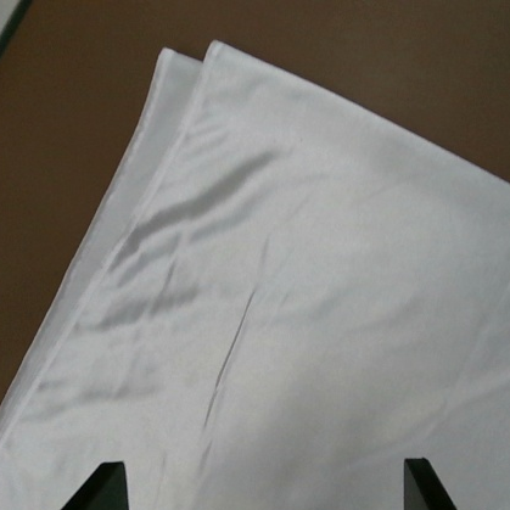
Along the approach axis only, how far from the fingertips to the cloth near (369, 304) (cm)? 27.0
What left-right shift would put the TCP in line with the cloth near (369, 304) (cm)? right 7.9
